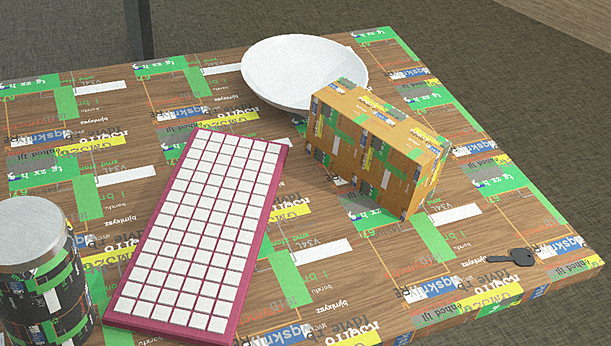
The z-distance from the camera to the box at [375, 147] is 69.8 cm.
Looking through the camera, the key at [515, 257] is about 70.2 cm away.
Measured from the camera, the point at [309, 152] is 79.2 cm away.
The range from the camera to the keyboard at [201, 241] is 65.4 cm.
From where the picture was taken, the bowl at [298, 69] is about 92.5 cm away.
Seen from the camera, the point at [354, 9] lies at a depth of 284.9 cm.
